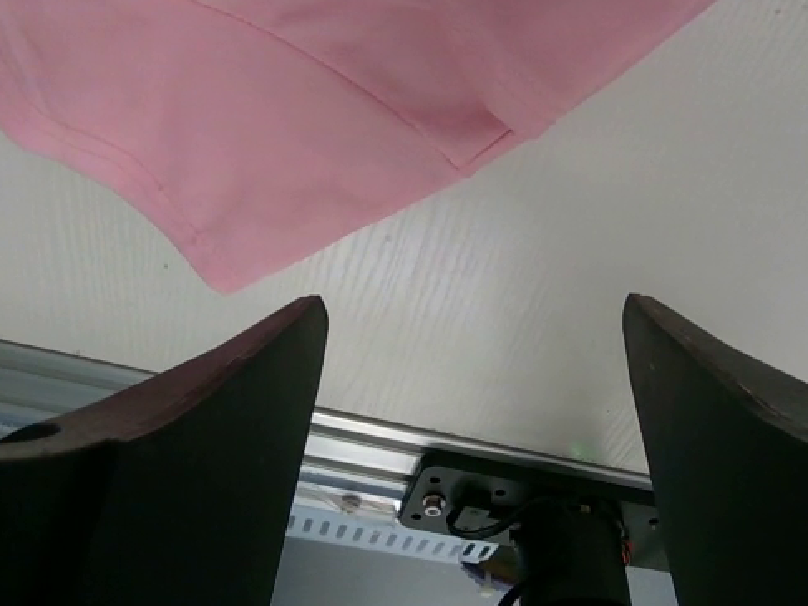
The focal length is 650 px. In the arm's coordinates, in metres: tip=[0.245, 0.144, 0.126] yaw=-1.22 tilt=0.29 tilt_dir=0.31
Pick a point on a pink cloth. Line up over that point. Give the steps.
Pink cloth: at (274, 32)
Spot straight below the gripper: (472, 109)
Gap right in the picture ≈ -0.070 m
Gap up in the picture ≈ 0.031 m
Picture right, in the arm's axes = (cos(yaw), sin(yaw)) = (cos(-1.22), sin(-1.22)) = (0.344, -0.939)
Picture up, in the arm's axes = (-sin(yaw), cos(yaw)) = (0.939, 0.344)
Move = gap right * picture right + gap up * picture up = -0.070 * (0.344, -0.939) + 0.031 * (0.939, 0.344) = (0.005, 0.076) m
Target = tip + move = (0.245, 0.144) + (0.005, 0.076) = (0.250, 0.220) m
Length of the move = sqrt(0.005^2 + 0.076^2) = 0.076 m
Lined up to begin with (within 0.02 m)? 0.076 >= 0.02, so no
